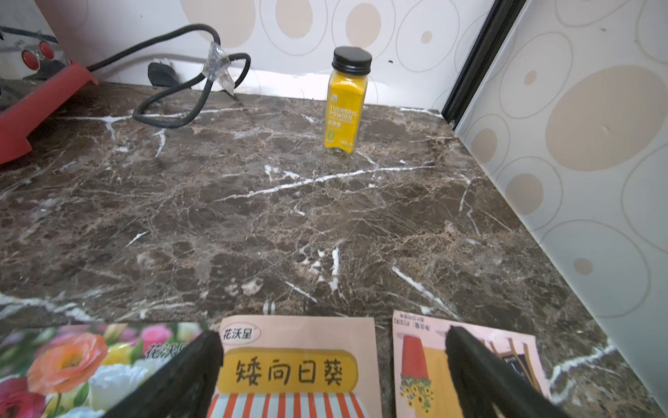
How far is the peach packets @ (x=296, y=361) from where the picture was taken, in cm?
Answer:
Close to 15.5 centimeters.
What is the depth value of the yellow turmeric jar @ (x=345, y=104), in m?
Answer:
I'd say 0.266 meters.
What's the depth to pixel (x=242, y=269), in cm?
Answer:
19.7 centimeters, roughly.
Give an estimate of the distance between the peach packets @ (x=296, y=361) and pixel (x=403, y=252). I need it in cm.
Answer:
I'd say 13.1 centimeters.
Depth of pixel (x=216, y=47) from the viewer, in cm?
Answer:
Its depth is about 27.3 centimeters.
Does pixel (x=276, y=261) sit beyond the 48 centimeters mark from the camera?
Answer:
No.
